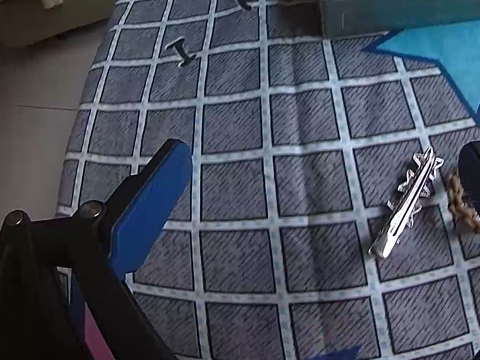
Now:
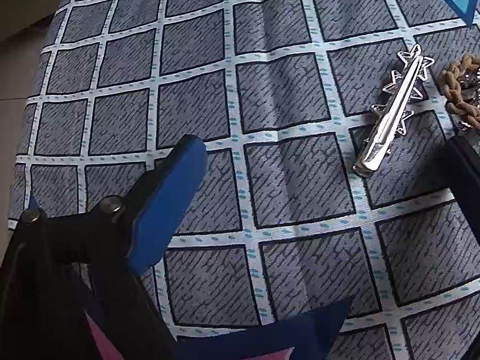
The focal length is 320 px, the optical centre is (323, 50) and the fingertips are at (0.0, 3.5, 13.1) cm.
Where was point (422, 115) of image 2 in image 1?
[428, 209]
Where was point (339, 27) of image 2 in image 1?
[364, 126]
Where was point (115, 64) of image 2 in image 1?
[157, 136]
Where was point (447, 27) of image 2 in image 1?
[458, 127]
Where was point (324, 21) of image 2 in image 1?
[351, 119]
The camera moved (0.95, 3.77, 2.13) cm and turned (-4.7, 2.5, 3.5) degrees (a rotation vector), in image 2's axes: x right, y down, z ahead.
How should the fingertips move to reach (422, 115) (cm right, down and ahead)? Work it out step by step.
In image 1: (428, 209)
Lens distortion: too large to triangulate
Depth ≈ 12.8 cm
Right of the camera ≈ 4.2 cm
Down from the camera ≈ 2.8 cm
From the fingertips = (right, down, depth) - fingertips = (4.2, 2.8, 12.8) - (0.0, 3.5, 13.1) = (4.2, -0.7, -0.3) cm
Is that point where the fingertips would close? maybe
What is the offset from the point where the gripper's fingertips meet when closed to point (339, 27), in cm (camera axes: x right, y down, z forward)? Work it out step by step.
In image 1: (364, 126)
Lens distortion: small
Without the rotation = (364, 126) rotated by (4.7, -2.5, -3.5) degrees = (353, 96)
Shift in y = 96 - 27 = 69 px
Pixels from centre = 96 - 50 = 46 px
Depth = (focal length × move down - pixels from centre × move ahead) / shift = (320 × 3.77 - 46 × 2.13) / 69 = (1206.4 - 97.98) / 69 = 1108.42 / 69 = 16.1 cm
Right of the camera = (x - centre x) × depth / focal length = (339 - 323) × 16.1 / 320 = 0.8 cm
Down from the camera = (y - centre y) × depth / focal length = (27 - 50) × 16.1 / 320 = -1.2 cm
From the fingertips = (right, down, depth) - fingertips = (0.8, -1.2, 16.1) - (0.0, 3.5, 13.1) = (0.8, -4.7, 3.0) cm
Is that point where the fingertips would close? no
